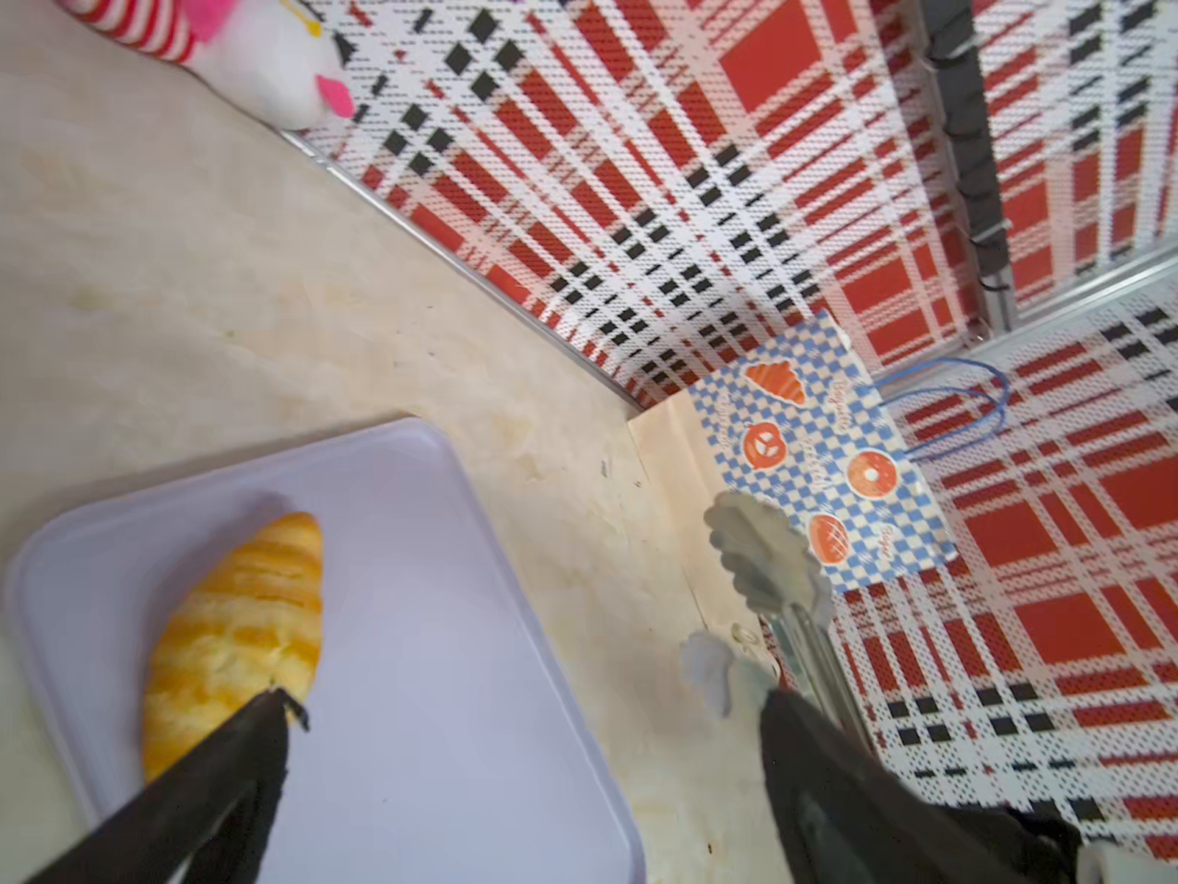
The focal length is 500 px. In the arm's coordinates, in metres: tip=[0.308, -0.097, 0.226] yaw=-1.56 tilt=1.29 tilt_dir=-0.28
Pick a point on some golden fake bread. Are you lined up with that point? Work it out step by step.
Golden fake bread: pixel (242, 639)
Going straight down, the gripper lands at: (162, 817)
Gap right in the picture ~ -0.005 m, after correcting for the viewing angle (in raw pixels, the point is right of the landing spot)
Gap up in the picture ~ 0.055 m
Picture right, in the arm's axes = (cos(yaw), sin(yaw)) = (cos(-1.56), sin(-1.56)) = (0.011, -1.000)
Picture up, in the arm's axes = (-sin(yaw), cos(yaw)) = (1.000, 0.011)
Move = gap right * picture right + gap up * picture up = -0.005 * (0.011, -1.000) + 0.055 * (1.000, 0.011) = (0.055, 0.006) m
New position = tip + move = (0.308, -0.097) + (0.055, 0.006) = (0.363, -0.091) m
Length of the move = sqrt(0.055**2 + 0.006**2) = 0.055 m
Lined up (within 0.02 m)? 0.055 >= 0.02, so no
